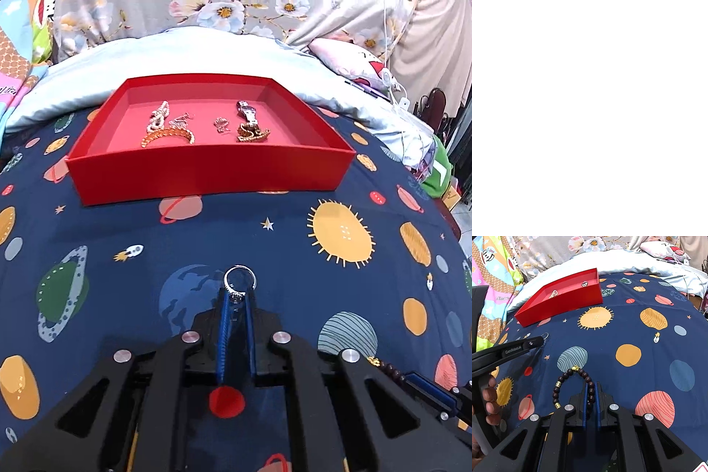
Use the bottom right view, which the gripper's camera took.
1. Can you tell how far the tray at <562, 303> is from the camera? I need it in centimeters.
23.3
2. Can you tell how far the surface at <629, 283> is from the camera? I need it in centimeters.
28.0
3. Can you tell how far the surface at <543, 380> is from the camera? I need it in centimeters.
15.6
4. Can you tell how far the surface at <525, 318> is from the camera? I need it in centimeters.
26.0
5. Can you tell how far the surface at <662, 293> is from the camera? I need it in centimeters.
21.7
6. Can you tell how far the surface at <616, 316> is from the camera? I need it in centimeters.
19.4
